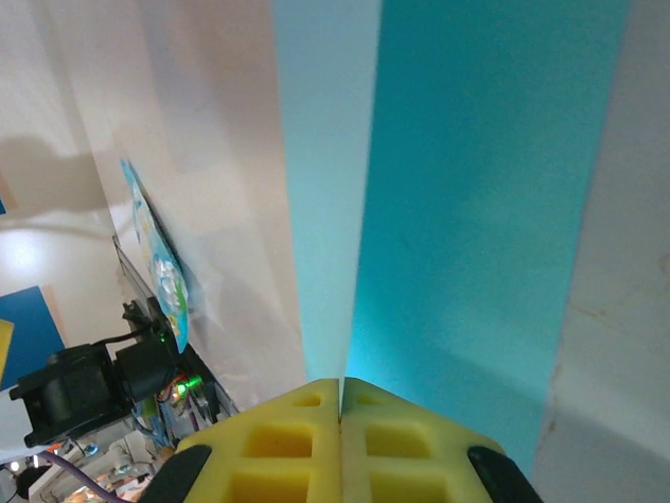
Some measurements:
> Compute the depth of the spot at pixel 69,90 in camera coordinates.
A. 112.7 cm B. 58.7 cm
B
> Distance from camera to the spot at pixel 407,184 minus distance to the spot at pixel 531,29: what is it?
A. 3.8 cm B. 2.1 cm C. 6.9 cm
A
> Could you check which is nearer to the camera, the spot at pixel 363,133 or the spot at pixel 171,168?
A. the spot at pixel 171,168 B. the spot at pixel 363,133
B
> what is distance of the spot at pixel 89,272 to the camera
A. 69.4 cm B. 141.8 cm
A
